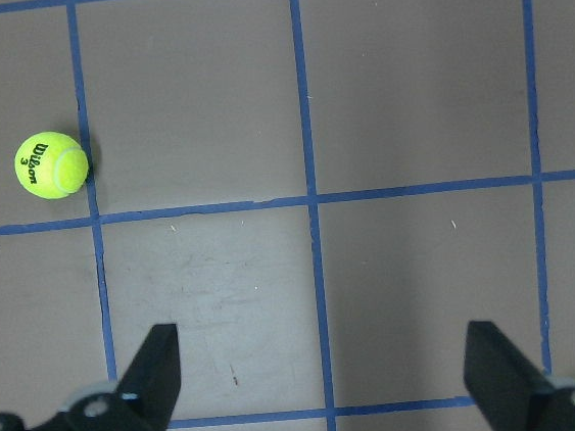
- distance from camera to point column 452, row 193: 51 cm.
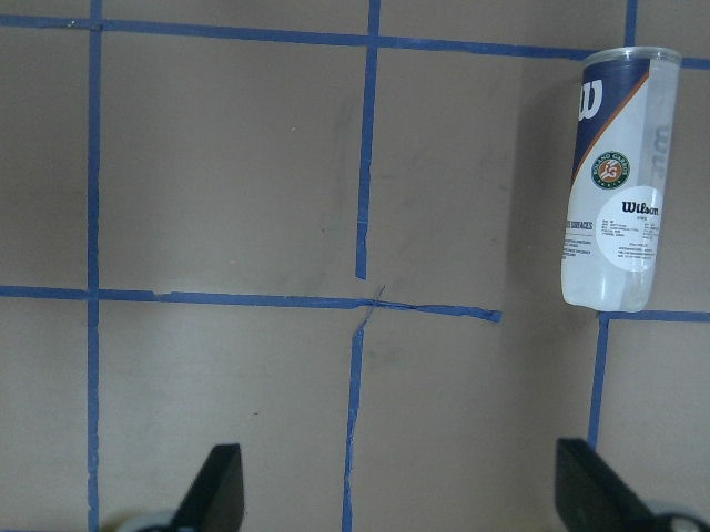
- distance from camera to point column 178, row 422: 49 cm.
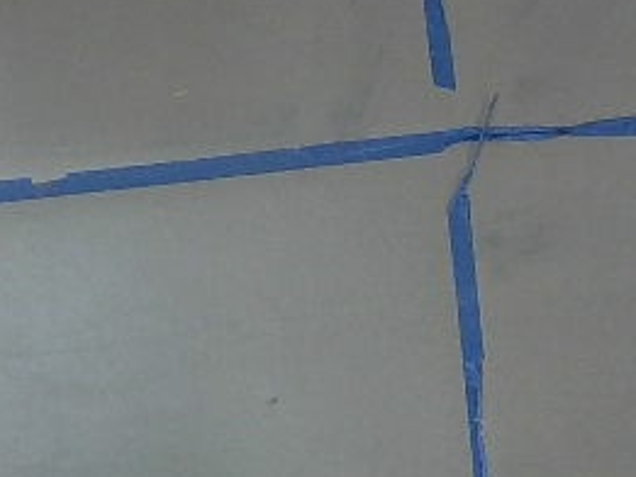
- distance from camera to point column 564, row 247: 51 cm.
